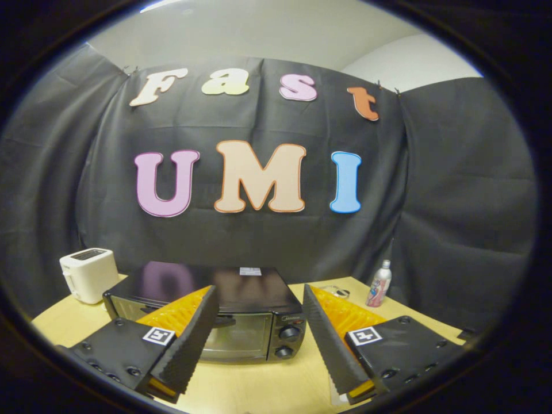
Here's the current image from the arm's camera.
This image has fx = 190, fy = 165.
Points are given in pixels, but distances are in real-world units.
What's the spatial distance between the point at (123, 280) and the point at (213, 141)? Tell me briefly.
Estimated: 25.4 inches.
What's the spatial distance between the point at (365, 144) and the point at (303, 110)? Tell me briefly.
Estimated: 14.4 inches.
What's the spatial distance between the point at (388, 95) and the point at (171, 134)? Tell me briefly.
Estimated: 52.6 inches.
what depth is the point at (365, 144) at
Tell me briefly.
About 33.3 inches.
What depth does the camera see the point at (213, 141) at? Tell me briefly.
Looks like 27.1 inches.
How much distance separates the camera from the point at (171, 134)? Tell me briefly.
Roughly 25.8 inches.
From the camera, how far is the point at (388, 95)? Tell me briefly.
Close to 34.7 inches.
